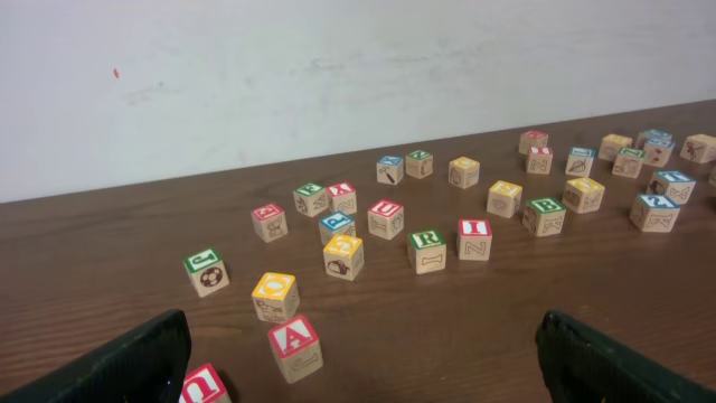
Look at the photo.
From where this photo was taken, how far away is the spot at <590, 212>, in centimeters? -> 42.4 centimeters.
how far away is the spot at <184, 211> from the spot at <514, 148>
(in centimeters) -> Just about 51.2 centimeters.
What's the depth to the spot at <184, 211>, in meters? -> The camera is 0.492 meters from the spot at <184, 211>.
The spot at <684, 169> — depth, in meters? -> Looks like 0.496 meters.
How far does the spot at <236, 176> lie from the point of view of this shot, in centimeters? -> I'd estimate 57.1 centimeters.
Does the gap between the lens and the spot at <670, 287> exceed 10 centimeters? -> Yes.
